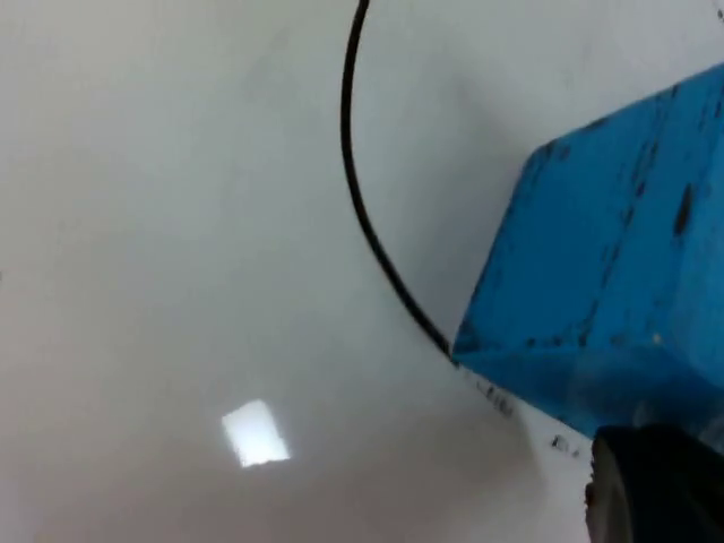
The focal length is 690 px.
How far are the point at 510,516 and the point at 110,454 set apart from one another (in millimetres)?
80

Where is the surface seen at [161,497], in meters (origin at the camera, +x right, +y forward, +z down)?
(-0.034, 0.116, 0.035)

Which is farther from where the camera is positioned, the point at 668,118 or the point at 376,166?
the point at 376,166

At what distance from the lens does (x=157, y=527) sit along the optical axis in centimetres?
11.5

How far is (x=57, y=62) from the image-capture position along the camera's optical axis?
0.386 feet

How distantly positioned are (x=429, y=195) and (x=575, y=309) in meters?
0.047

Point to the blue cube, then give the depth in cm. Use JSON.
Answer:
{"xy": [611, 272], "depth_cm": 10.7}

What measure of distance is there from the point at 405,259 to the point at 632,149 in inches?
1.87

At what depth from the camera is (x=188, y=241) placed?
0.403 feet

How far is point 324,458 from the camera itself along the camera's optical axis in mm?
128

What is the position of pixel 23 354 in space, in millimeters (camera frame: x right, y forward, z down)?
(-54, 109, 11)

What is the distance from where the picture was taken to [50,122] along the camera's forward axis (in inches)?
4.56

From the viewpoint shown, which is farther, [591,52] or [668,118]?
[591,52]

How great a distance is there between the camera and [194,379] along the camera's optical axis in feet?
0.395

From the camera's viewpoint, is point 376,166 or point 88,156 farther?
point 376,166

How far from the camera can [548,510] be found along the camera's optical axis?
14.8 cm

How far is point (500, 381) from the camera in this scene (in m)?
0.140
